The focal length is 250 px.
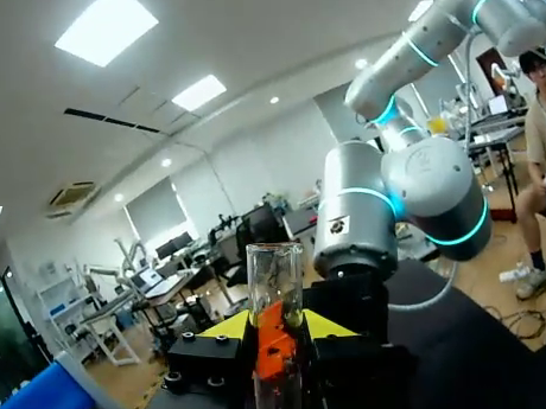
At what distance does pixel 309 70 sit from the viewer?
3539mm

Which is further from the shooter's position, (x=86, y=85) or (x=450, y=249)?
(x=86, y=85)

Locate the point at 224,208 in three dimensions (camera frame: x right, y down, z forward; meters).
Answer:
(-1.028, 0.073, 5.352)

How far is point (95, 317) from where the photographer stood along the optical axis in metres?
2.284

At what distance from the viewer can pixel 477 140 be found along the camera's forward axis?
1.703 metres

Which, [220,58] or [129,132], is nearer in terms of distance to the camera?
[220,58]

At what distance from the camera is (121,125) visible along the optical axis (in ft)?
8.287

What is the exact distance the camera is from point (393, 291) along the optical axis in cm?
51.7

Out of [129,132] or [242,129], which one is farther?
[242,129]

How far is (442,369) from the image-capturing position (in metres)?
0.244

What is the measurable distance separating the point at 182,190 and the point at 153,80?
3.506 m

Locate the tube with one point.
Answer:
(277,396)

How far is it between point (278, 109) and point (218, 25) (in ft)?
10.463

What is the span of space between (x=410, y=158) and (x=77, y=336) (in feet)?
15.020

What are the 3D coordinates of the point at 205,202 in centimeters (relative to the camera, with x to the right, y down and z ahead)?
(-146.0, -5.9, 537.9)

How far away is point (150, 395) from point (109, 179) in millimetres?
3620

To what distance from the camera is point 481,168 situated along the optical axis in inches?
114.42

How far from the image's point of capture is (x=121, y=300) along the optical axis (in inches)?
102.82
